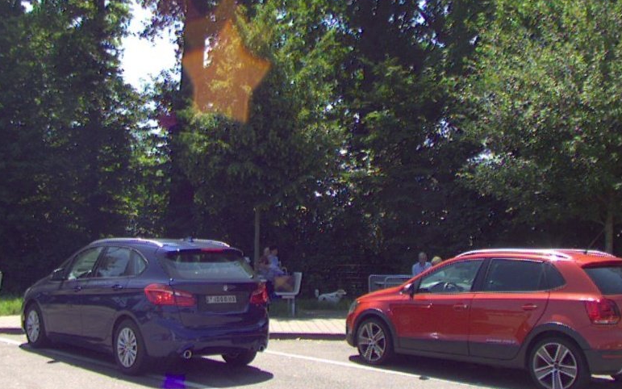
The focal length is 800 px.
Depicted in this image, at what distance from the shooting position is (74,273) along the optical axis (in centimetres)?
1045

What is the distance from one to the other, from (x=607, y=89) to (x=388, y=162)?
10854 mm

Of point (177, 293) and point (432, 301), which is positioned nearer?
point (177, 293)

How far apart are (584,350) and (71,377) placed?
17.6ft

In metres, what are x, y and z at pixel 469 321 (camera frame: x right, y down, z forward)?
(1.77, 1.41, 9.58)

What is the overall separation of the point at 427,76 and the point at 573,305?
17774 millimetres

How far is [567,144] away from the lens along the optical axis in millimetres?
18933

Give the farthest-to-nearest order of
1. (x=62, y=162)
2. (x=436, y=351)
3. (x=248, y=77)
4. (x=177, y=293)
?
(x=62, y=162) → (x=248, y=77) → (x=436, y=351) → (x=177, y=293)

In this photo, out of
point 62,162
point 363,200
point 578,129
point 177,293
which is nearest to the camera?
point 177,293

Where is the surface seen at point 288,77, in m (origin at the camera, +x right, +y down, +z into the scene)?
(-0.57, -2.58, 18.81)

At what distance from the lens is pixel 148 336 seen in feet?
28.6

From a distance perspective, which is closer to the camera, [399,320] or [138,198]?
[399,320]

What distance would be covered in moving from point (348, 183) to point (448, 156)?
3348 mm

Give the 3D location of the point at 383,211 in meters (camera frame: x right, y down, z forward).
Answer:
(2.17, 0.52, 25.95)

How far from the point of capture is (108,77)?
26.4m

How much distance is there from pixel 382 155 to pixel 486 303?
62.2ft

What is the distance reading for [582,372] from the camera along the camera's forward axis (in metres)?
8.68

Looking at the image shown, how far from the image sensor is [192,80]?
2592 cm

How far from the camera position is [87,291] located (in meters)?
9.82

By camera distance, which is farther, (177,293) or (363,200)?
(363,200)

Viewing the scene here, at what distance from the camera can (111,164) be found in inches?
1069

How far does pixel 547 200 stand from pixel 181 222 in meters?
10.9

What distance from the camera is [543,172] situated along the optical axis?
62.0ft
